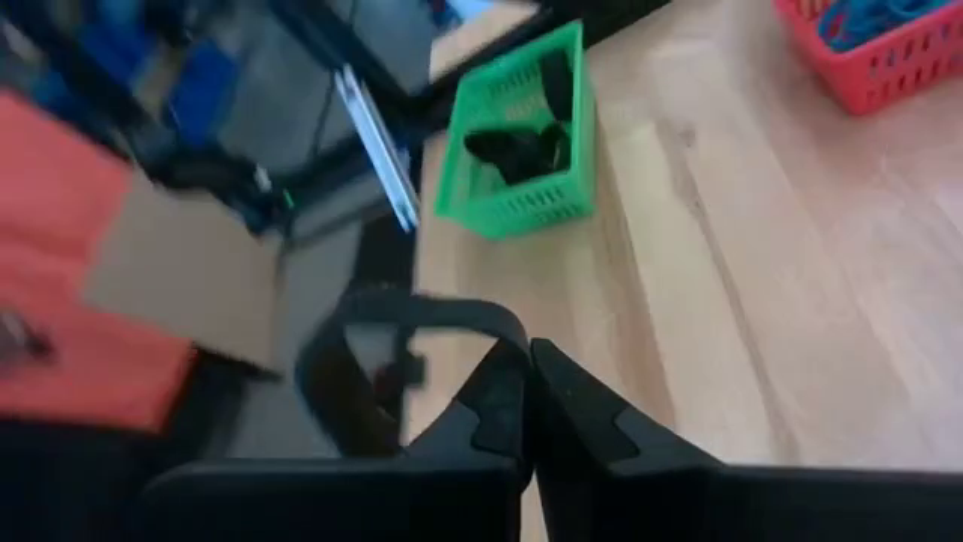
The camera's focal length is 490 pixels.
In this photo, of the green basket at column 500, row 98 and the red basket at column 880, row 73, the more distant one is the green basket.
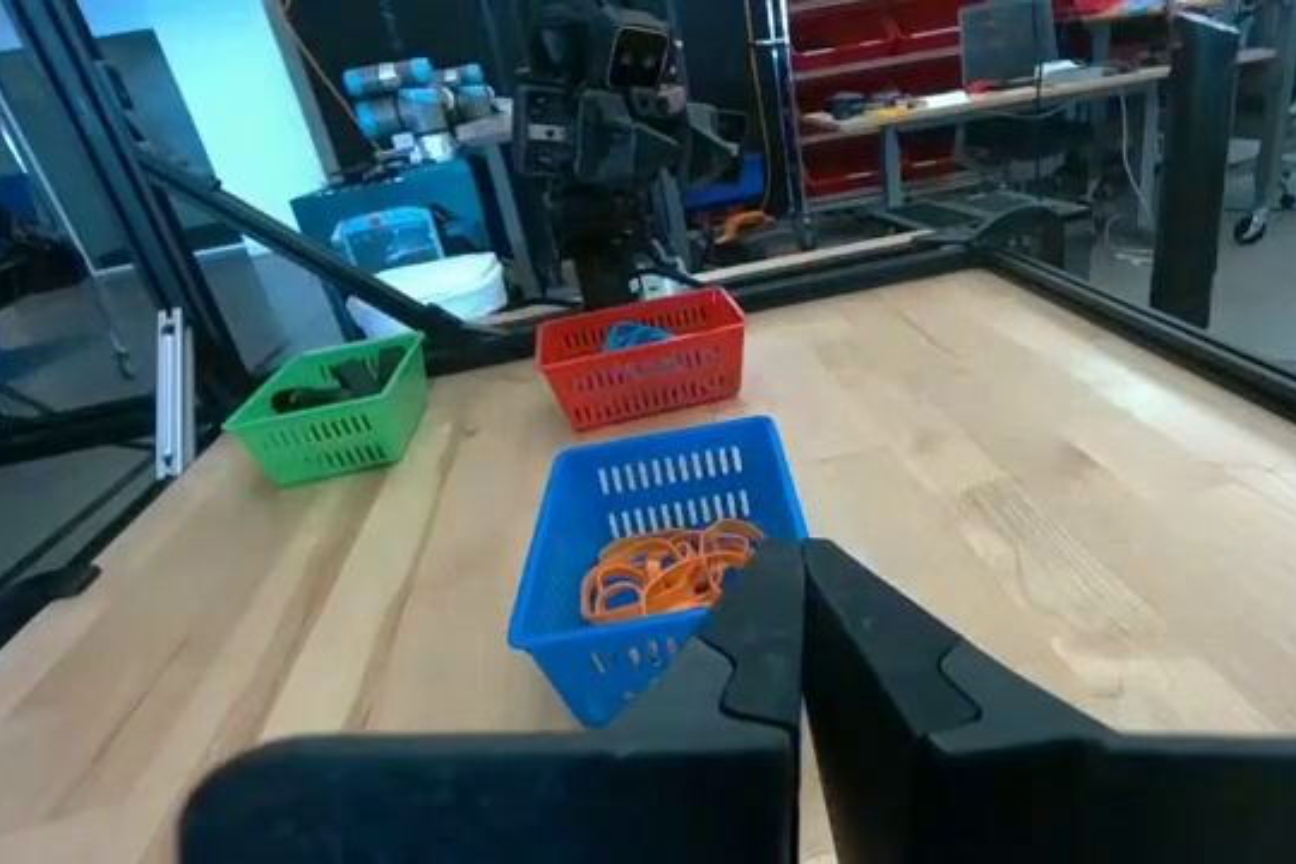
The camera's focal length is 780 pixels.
In this photo, of the green basket at column 337, row 440 and the blue basket at column 680, row 478, the more distant one is the green basket.
